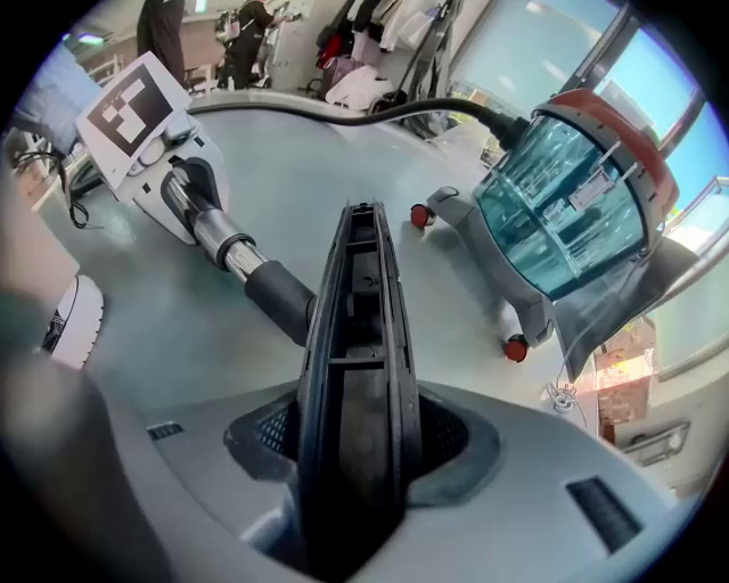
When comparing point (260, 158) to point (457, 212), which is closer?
point (457, 212)

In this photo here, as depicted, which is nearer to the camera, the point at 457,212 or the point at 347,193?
the point at 457,212

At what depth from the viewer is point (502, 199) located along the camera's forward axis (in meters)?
0.212

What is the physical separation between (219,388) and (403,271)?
27.4 cm

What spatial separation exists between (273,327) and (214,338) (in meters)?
0.064

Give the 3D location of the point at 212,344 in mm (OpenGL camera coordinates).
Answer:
(-153, -49, -137)

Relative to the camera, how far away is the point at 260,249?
201 millimetres

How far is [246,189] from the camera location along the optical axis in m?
0.241

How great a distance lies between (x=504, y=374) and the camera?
0.242 m

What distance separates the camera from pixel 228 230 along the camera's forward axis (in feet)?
0.451

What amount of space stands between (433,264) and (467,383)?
0.662 ft

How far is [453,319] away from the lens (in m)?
0.254

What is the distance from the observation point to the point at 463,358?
0.747ft

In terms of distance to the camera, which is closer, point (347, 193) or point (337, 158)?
point (347, 193)

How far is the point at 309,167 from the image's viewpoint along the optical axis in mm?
323

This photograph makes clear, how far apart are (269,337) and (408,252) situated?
0.803 feet

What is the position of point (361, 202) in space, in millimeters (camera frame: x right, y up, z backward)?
(-5, 184, -316)
